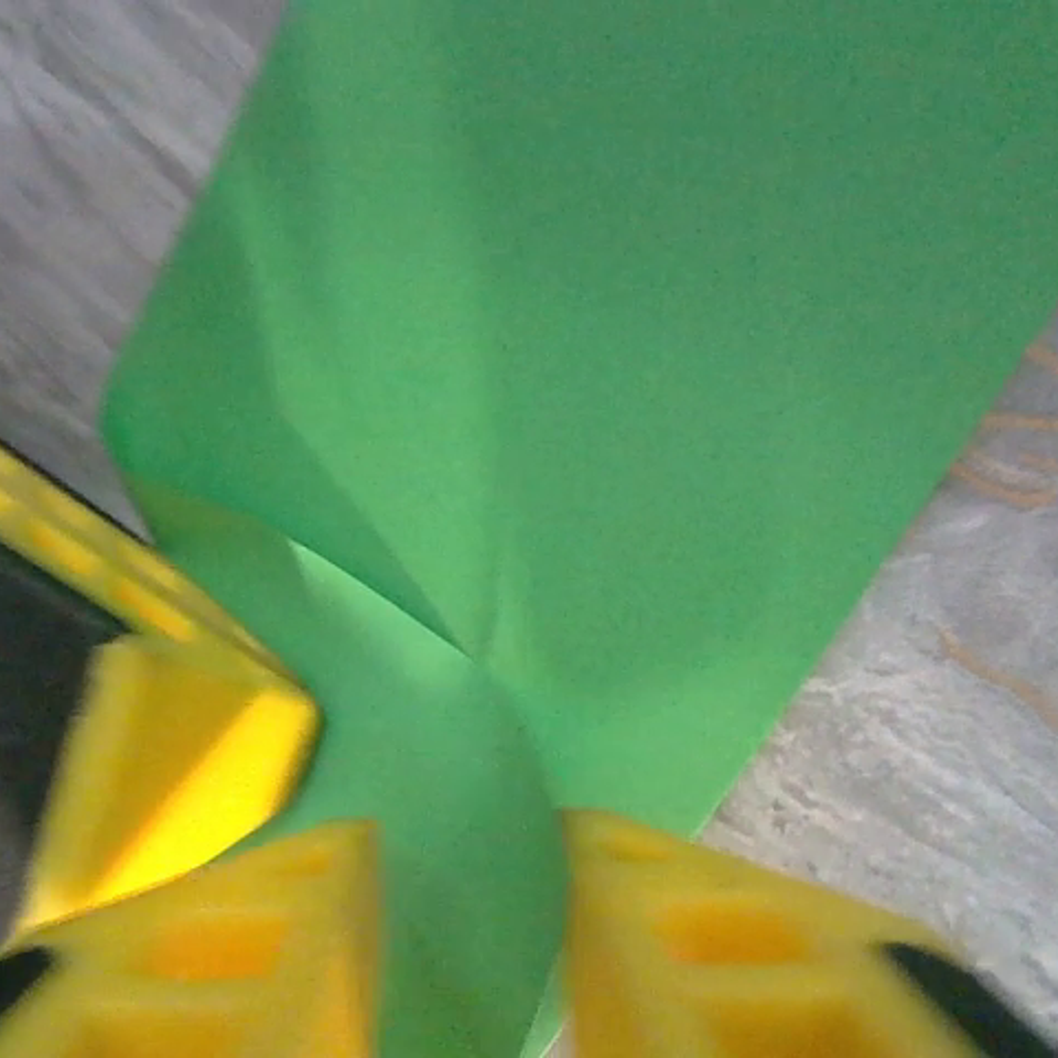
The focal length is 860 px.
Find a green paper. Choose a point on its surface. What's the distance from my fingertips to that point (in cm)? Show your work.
Where the fingertips would meet: pixel (469, 855), depth ~ 9.3 cm
Green paper: pixel (596, 320), depth ~ 10.5 cm
Forward = object depth - fingertip depth = 10.5 - 9.3 = 1.2 cm
Right of the fingertips ~ 1.6 cm
Down from the fingertips ~ -6.1 cm
Total distance = sqrt(forward**2 + right**2 + down**2) = sqrt(1.2**2 + 1.6**2 + (-6.1)**2) = 6.4 cm
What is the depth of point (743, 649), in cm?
10.0
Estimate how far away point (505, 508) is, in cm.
10.9
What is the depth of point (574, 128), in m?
0.11
